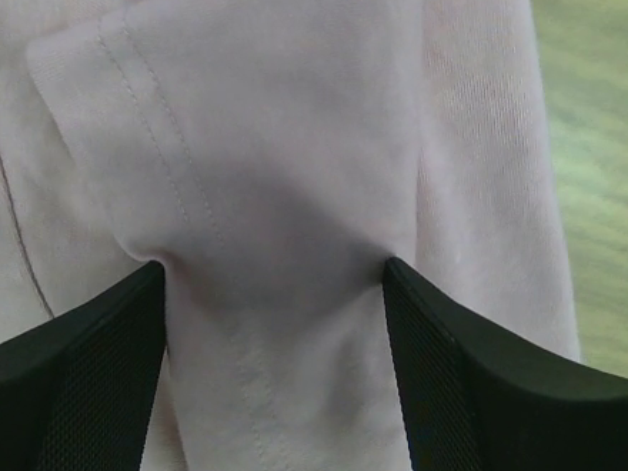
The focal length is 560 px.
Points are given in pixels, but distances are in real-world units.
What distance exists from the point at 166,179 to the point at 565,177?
110mm

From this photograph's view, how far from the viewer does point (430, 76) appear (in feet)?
0.468

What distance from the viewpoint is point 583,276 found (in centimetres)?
17.0

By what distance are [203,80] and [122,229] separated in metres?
0.043

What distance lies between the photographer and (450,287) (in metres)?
0.161

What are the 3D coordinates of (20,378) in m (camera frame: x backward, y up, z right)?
(-0.071, -0.018, -0.038)

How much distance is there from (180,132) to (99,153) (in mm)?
21

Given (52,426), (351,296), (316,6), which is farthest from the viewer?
(351,296)

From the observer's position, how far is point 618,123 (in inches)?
6.10

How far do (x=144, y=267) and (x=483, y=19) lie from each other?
0.343ft

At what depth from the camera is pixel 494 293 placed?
6.49 inches

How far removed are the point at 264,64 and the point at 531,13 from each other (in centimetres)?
7.0

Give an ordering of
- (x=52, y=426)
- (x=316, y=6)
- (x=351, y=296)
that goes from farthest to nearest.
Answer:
(x=351, y=296) > (x=316, y=6) > (x=52, y=426)

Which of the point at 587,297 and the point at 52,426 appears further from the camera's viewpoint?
the point at 587,297

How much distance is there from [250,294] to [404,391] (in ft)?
0.164

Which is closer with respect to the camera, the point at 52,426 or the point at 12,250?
the point at 52,426

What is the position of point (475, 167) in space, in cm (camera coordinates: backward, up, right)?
(-15.1, 1.8, 4.4)

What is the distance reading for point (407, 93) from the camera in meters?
0.139

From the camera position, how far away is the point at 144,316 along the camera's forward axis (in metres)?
0.119

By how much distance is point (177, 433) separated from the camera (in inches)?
6.35

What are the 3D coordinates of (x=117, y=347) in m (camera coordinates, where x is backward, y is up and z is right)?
(-0.102, -0.020, -0.036)

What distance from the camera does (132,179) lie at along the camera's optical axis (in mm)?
137

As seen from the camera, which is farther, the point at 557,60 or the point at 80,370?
the point at 557,60
